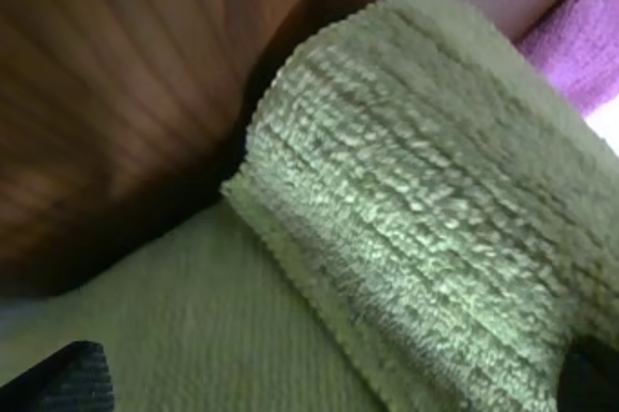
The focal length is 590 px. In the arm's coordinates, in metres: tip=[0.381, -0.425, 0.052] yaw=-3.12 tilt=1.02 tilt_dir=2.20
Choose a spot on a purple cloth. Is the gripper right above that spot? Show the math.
Purple cloth: pixel (607, 42)
Where the gripper would land: (108, 127)
Gap right in the picture ≈ 0.227 m
Gap up in the picture ≈ -0.179 m (measured in the arm's xy plane; from this camera angle, the point appears above the landing spot)
Picture right, in the arm's axes = (cos(yaw), sin(yaw)) = (cos(-3.12), sin(-3.12)) = (-1.000, -0.022)
Picture up, in the arm's axes = (-sin(yaw), cos(yaw)) = (0.022, -1.000)
Move = gap right × picture right + gap up × picture up = 0.227 × (-1.000, -0.022) + (-0.179) × (0.022, -1.000) = (-0.231, 0.174) m
Goal = tip + move = (0.381, -0.425) + (-0.231, 0.174) = (0.150, -0.251) m
Length of the move = √((-0.231)² + 0.174²) = 0.289 m
Lined up (within 0.02 m)? 0.289 ≥ 0.02, so no
